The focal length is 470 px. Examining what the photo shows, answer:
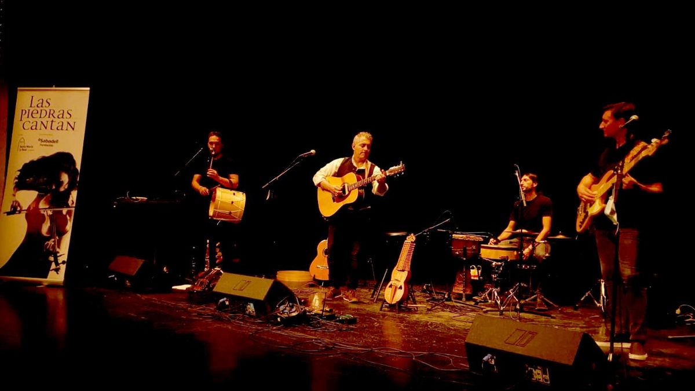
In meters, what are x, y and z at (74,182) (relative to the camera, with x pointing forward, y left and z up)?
(5.89, 3.39, 0.17)

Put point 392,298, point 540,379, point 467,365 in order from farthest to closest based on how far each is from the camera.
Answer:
1. point 392,298
2. point 467,365
3. point 540,379

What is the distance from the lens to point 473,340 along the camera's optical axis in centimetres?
272

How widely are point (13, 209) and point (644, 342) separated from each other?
670cm

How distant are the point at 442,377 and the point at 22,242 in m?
5.41

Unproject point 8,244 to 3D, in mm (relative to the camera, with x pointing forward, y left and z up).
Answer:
(5777, 4130, -593)

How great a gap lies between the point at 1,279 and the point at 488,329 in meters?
5.93

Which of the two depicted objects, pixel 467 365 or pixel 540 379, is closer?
pixel 540 379

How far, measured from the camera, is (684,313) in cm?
545

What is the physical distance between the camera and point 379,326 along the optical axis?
4.26 m

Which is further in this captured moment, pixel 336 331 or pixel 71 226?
pixel 71 226

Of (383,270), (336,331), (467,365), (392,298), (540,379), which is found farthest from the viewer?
(383,270)

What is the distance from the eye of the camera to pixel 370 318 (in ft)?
15.3

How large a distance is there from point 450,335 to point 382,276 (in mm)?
4138

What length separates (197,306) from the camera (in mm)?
4922

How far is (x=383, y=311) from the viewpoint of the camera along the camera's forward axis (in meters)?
5.10

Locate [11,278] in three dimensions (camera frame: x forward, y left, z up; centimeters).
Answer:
(579, 410, -102)

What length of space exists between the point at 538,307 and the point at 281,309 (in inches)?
132

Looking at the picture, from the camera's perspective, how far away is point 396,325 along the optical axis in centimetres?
438

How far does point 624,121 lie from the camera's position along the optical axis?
11.5ft

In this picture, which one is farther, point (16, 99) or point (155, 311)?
point (16, 99)

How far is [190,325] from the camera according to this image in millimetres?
4043

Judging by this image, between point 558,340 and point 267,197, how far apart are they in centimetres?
510
